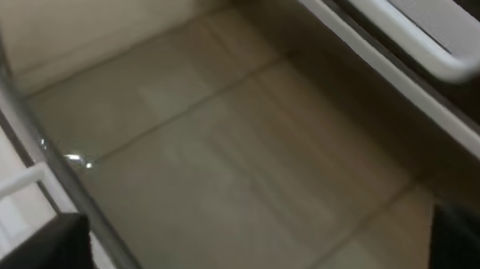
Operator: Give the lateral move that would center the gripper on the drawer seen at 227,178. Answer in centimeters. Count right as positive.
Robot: -1.4
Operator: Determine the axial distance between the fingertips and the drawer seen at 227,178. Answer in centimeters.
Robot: 20.9
